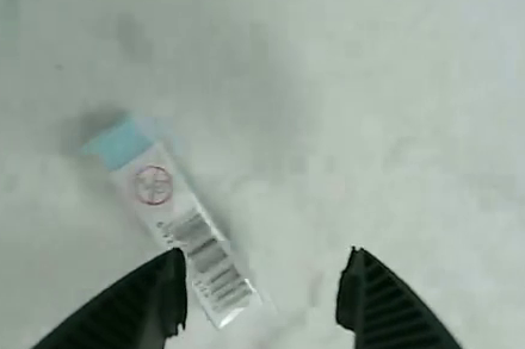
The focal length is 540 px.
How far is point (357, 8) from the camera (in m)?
0.16
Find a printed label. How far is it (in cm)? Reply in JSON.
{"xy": [173, 223], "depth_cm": 15.9}
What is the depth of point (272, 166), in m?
0.17
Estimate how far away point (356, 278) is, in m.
0.13
